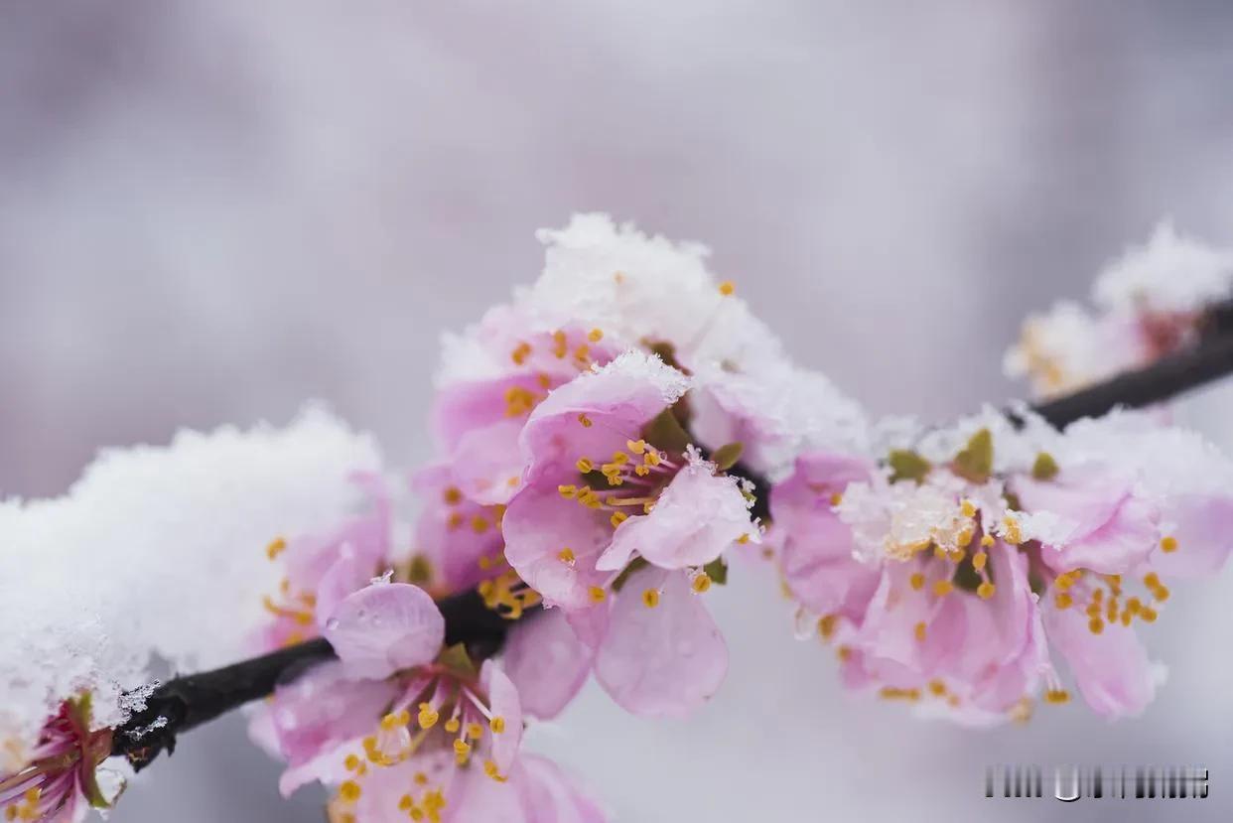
- the pink blossom at 621,532 depth estimate: 3.7 inches
- depth reading for the spot at pixel 68,618: 3.6 inches
- the spot at pixel 265,586 depth: 4.6 inches
- measured depth of the spot at pixel 30,623: 3.5 inches
- point-to-point distance the spot at pixel 68,618–the pink blossom at 621,532: 1.4 inches
- the spot at pixel 674,655 distance to camera: 3.9 inches
